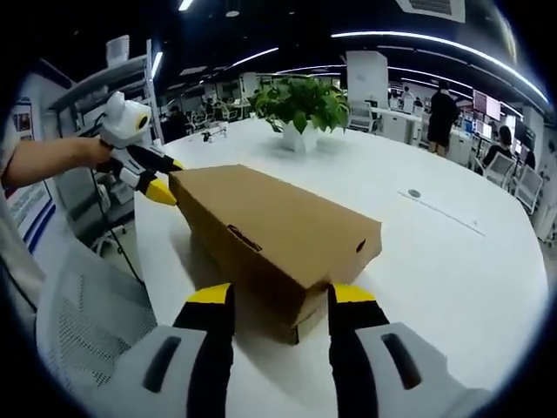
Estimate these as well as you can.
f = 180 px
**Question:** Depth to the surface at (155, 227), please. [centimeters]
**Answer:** About 36.9 centimeters from the camera.

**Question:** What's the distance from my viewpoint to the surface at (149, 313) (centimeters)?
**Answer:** About 20.4 centimeters.

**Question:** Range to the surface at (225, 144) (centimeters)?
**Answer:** 91.5 centimeters or so.

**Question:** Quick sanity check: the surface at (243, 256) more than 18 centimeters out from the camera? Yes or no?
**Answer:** No.

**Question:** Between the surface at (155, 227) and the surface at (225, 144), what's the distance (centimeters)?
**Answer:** About 66.8 centimeters, straight-line.

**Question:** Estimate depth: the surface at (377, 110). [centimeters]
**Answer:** 258.4 centimeters or so.

